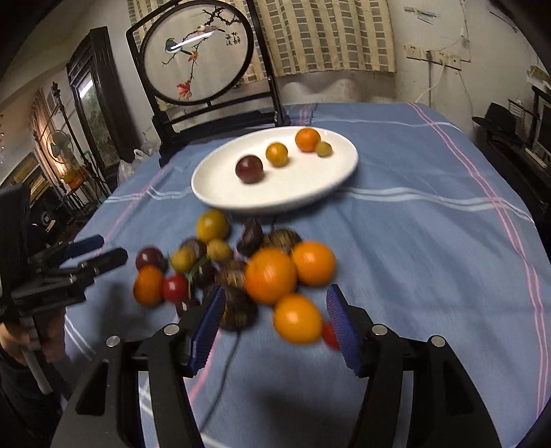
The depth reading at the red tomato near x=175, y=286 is 18.5 centimeters.
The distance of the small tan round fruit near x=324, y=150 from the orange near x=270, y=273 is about 24.8 centimeters.
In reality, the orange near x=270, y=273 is 4.2 centimeters wide.
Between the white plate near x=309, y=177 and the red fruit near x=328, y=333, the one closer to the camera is the red fruit.
